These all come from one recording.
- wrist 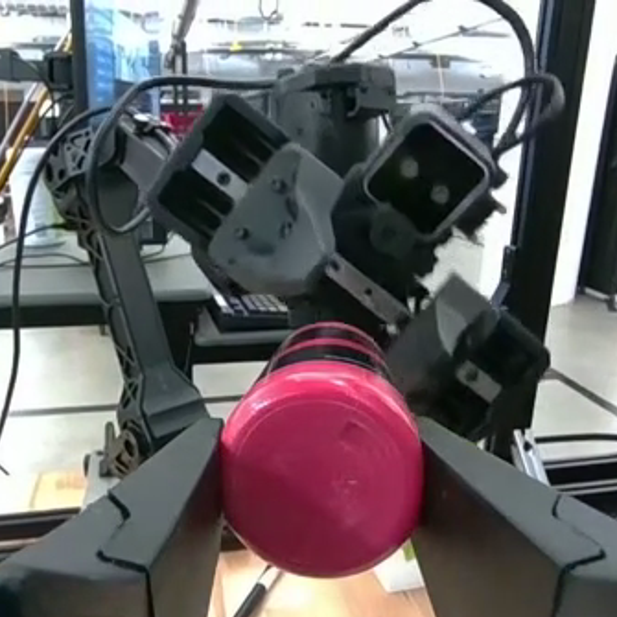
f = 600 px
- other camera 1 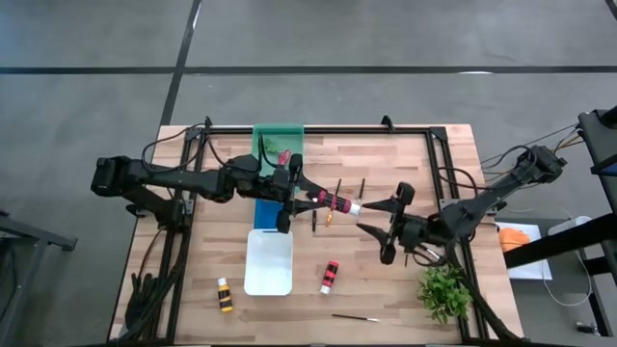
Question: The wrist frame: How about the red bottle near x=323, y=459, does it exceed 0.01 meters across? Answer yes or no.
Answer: yes

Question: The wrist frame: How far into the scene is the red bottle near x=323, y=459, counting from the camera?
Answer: around 0.089 meters

